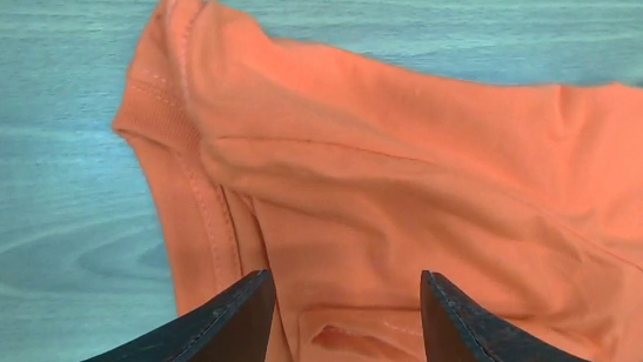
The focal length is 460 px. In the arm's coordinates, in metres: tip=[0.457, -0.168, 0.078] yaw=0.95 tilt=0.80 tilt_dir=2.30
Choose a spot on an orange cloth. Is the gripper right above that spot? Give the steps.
Orange cloth: at (335, 169)
Where the gripper would land: (327, 256)
Offset right in the image: about 0.001 m
Offset up in the image: about 0.035 m
Image right, in the arm's axes = (cos(yaw), sin(yaw)) = (cos(0.95), sin(0.95)) = (0.582, 0.813)
Image up, in the arm's axes = (-sin(yaw), cos(yaw)) = (-0.813, 0.582)
Move = offset right * image right + offset up * image up = 0.001 * (0.582, 0.813) + 0.035 * (-0.813, 0.582) = (-0.028, 0.021) m
New position = tip + move = (0.457, -0.168) + (-0.028, 0.021) = (0.429, -0.147) m
Length of the move = sqrt((-0.028)^2 + 0.021^2) = 0.035 m
Lined up (within 0.02 m)? 0.035 >= 0.02, so no
